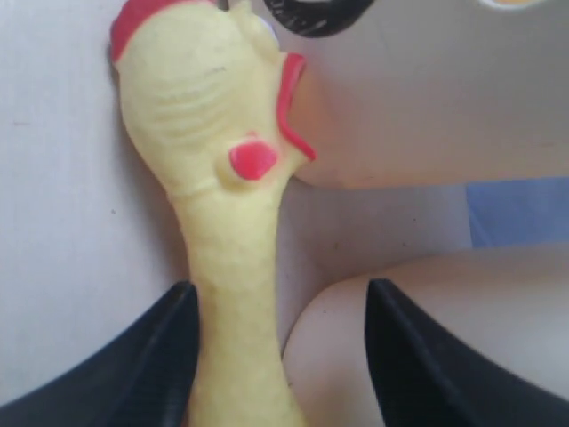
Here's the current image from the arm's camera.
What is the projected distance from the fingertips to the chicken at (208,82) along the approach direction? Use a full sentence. Projected onto the approach axis, the distance from the fingertips to the chicken at (208,82) comes to 2.3 cm.
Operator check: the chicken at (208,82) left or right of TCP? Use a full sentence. To center on the chicken at (208,82), the arm must translate left.
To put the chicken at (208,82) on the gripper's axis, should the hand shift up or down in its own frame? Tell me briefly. It's up in the gripper's frame.
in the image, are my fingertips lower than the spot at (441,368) No.
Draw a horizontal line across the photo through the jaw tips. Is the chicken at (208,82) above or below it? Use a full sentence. In the photo, the chicken at (208,82) is above the jaw tips.
